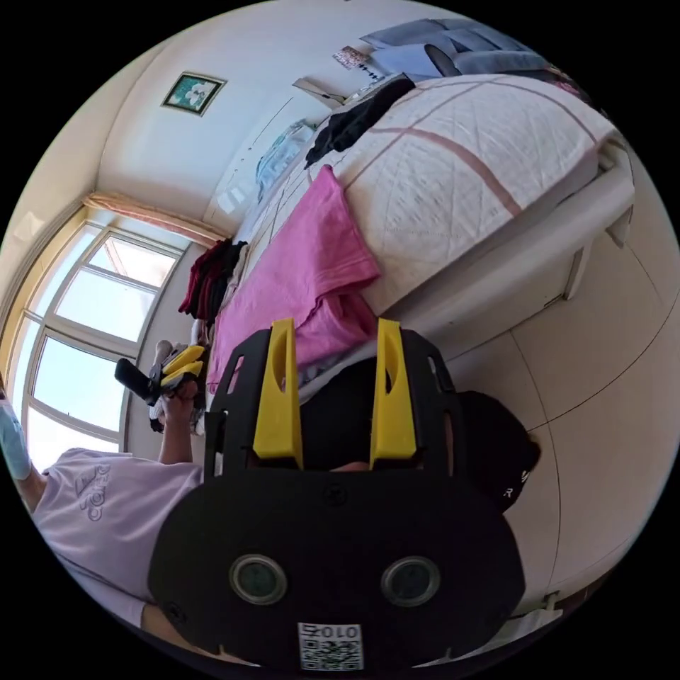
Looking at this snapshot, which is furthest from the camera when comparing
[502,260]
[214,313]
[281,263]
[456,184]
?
[214,313]

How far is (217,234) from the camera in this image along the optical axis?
1885mm

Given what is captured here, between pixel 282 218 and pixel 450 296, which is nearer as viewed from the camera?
pixel 450 296

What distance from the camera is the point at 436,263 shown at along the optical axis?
161mm

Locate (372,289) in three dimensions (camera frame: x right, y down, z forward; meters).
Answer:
(0.035, -0.061, 0.207)

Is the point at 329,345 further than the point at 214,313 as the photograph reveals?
No

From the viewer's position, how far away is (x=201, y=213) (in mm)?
1673

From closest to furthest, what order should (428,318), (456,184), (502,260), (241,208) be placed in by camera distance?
(456,184), (502,260), (428,318), (241,208)

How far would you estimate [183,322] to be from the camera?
57.84 inches

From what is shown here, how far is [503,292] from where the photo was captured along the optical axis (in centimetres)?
17.5

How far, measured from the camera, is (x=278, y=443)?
0.200ft

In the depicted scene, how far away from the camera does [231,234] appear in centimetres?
202.0

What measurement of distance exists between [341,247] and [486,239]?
0.468 feet

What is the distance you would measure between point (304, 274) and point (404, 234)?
0.419ft

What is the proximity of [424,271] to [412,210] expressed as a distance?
0.198ft

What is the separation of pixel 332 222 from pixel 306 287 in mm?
83

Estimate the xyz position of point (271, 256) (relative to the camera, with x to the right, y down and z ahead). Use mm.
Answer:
(-130, -169, 340)

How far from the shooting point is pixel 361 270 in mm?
186

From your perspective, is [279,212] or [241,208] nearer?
[279,212]

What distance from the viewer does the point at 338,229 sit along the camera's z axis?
19.4 centimetres

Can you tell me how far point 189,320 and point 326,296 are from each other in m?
1.904

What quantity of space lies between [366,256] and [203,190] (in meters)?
2.563

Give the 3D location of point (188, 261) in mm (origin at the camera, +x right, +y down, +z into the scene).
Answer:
(-1608, -900, 1615)
